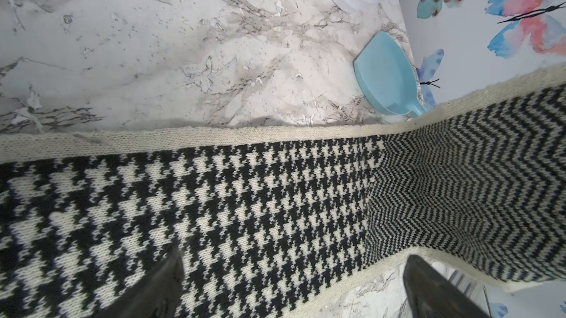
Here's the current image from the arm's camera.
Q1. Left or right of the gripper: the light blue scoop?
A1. Right.

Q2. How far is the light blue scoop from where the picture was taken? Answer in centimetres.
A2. 41.4 cm.

